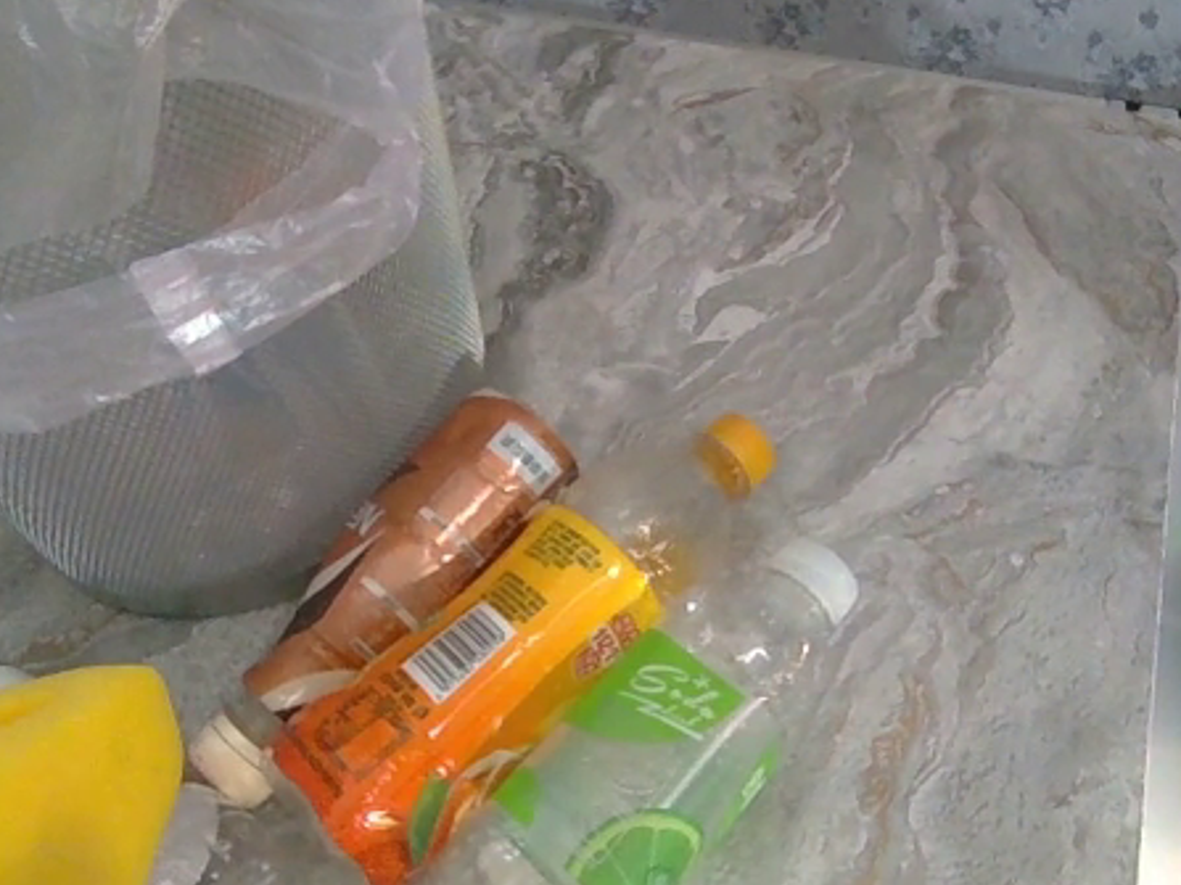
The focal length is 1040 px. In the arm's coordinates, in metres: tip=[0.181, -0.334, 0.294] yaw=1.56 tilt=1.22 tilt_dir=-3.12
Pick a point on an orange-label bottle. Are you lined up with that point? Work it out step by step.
Orange-label bottle: pixel (392, 756)
Where the gripper would land if lowered vertically: below the picture
Offset right in the picture ≈ -0.104 m
Offset up in the picture ≈ 0.086 m
Picture right, in the arm's axes = (cos(yaw), sin(yaw)) = (cos(1.56), sin(1.56)) = (0.011, 1.000)
Picture up, in the arm's axes = (-sin(yaw), cos(yaw)) = (-1.000, 0.011)
Move = offset right × picture right + offset up × picture up = -0.104 × (0.011, 1.000) + 0.086 × (-1.000, 0.011) = (-0.087, -0.103) m
New position = tip + move = (0.181, -0.334) + (-0.087, -0.103) = (0.094, -0.437) m
Distance to move = √((-0.087)² + (-0.103)²) = 0.135 m
Lined up (within 0.02 m)? 0.135 ≥ 0.02, so no
